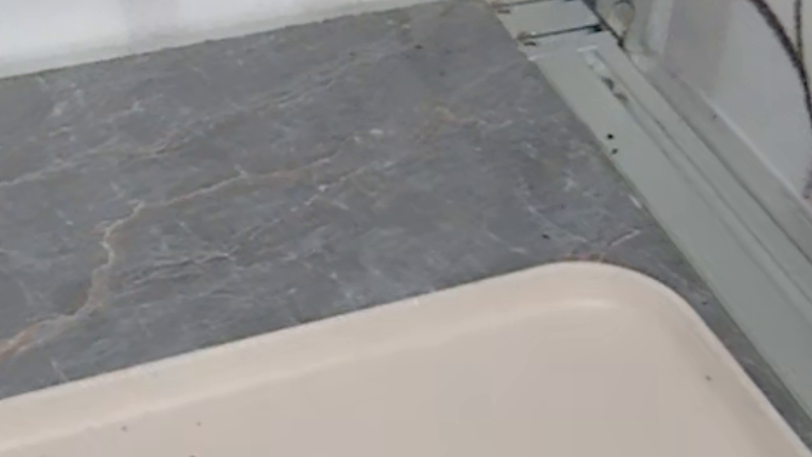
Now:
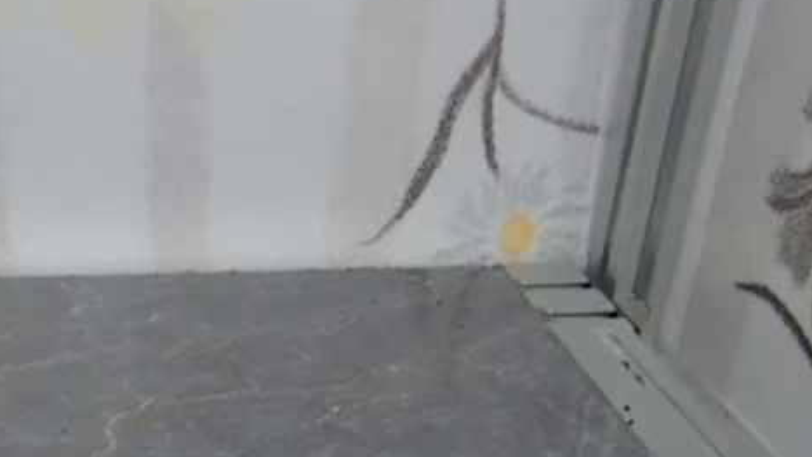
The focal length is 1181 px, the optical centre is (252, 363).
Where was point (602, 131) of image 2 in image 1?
out of view
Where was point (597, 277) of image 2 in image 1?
out of view
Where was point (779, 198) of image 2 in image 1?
out of view
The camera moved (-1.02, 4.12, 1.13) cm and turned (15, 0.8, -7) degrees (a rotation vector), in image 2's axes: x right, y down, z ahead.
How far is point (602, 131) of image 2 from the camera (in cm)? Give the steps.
In image 1: out of view, so can't triangulate
Depth ≈ 57.9 cm
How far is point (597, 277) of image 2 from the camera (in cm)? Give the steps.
In image 1: out of view, so can't triangulate
Depth ≈ 59.3 cm
